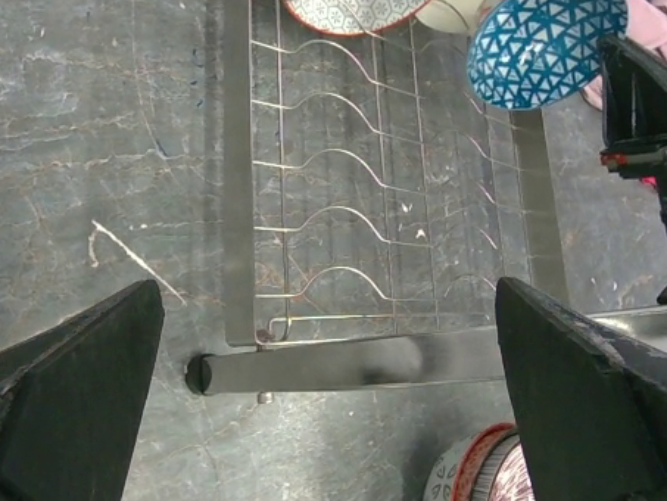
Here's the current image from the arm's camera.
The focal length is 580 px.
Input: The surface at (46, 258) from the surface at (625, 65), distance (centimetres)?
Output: Close to 39.2 cm.
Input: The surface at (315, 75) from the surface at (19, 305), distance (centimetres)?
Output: Close to 25.6 cm.
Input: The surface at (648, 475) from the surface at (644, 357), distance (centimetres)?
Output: Close to 2.1 cm.
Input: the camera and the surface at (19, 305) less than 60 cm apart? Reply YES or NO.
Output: YES
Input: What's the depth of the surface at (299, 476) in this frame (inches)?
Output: Approximately 14.2 in.
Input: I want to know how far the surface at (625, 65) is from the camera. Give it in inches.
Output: About 15.6 in from the camera.
